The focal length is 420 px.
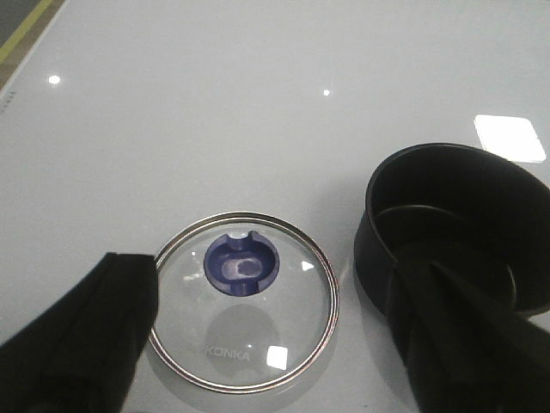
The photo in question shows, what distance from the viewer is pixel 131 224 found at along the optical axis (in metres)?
0.423

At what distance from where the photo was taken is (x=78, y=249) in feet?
1.318

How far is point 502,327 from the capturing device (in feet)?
0.249

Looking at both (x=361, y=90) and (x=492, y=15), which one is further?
(x=492, y=15)

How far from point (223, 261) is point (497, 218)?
10.47 inches

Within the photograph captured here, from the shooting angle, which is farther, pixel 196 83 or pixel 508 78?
pixel 508 78

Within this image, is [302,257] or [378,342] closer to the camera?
[378,342]

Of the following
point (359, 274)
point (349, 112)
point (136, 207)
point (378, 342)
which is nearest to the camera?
point (378, 342)

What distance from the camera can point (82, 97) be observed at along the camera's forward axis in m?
0.542

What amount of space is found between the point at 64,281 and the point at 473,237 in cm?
39.6

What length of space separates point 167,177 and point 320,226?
0.579 ft

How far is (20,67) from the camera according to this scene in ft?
1.880

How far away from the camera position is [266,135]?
20.43 inches

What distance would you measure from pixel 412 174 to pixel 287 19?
402mm

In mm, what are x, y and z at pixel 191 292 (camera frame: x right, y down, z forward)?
(-77, 95, 383)

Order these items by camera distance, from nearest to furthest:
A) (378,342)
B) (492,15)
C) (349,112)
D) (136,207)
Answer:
1. (378,342)
2. (136,207)
3. (349,112)
4. (492,15)

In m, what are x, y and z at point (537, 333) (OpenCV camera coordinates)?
(0.046, 0.026, 0.074)

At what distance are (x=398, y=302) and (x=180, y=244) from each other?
1.105ft

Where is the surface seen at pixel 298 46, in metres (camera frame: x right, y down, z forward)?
(0.035, -0.215, 0.648)

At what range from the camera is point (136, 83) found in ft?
1.859

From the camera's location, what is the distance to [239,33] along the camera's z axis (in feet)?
2.165

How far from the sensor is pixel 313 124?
0.537m

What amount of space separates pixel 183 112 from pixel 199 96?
3.7 cm
